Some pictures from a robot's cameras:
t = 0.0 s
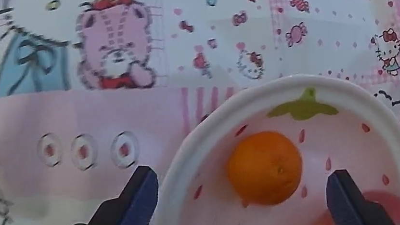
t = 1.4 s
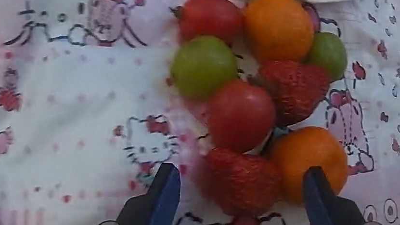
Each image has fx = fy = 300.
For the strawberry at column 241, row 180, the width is 0.040 metres.
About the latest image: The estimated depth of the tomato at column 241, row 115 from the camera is 0.130 metres.
